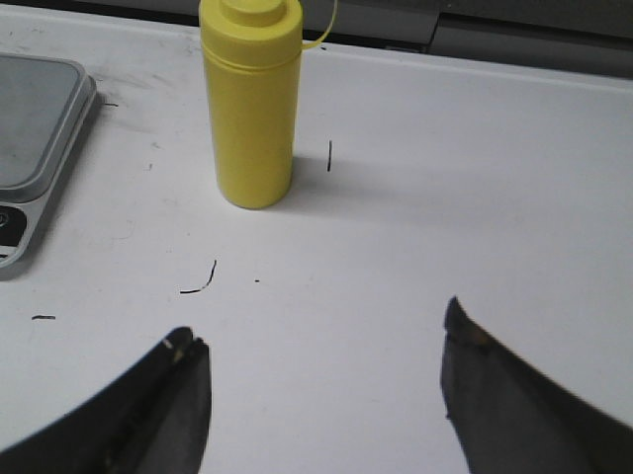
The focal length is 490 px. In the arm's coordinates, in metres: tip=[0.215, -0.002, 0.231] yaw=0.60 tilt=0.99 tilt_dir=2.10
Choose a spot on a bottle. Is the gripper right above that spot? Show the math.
Bottle: pixel (249, 110)
Spot straight below the gripper: below the picture
Error right in the picture ≈ -0.034 m
Error up in the picture ≈ 0.199 m
Picture right, in the arm's axes = (cos(yaw), sin(yaw)) = (cos(0.60), sin(0.60)) = (0.825, 0.565)
Picture up, in the arm's axes = (-sin(yaw), cos(yaw)) = (-0.565, 0.825)
Move = error right * picture right + error up * picture up = -0.034 * (0.825, 0.565) + 0.199 * (-0.565, 0.825) = (-0.140, 0.145) m
Target = tip + move = (0.215, -0.002) + (-0.140, 0.145) = (0.075, 0.143) m
Length of the move = sqrt((-0.140)^2 + 0.145^2) = 0.202 m
Lined up (within 0.02 m)? 0.202 >= 0.02, so no
